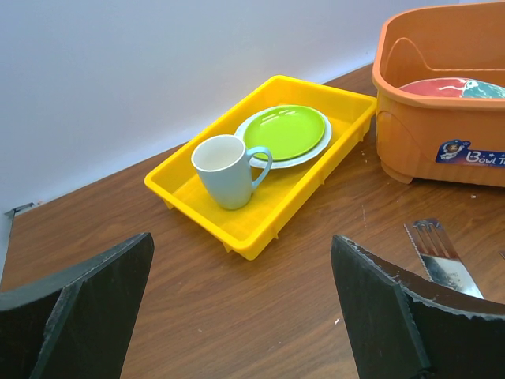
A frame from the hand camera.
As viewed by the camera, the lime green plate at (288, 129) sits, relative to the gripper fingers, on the right.
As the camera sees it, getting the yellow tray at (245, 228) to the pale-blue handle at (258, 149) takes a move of 2.1 cm to the right, 12.0 cm up and 2.9 cm back.
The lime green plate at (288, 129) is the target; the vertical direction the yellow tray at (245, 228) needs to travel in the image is up.
